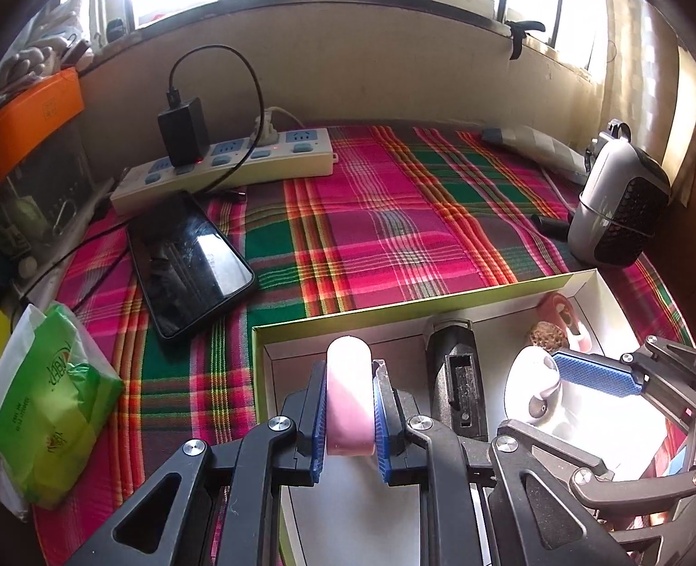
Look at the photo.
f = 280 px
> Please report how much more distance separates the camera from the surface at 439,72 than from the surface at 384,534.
It's 235 mm deeper.
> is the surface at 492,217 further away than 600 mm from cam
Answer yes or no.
No.
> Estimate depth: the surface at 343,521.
That's 93 mm.
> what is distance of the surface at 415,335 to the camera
The surface at 415,335 sits about 153 mm away.
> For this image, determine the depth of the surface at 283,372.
It's about 140 mm away.
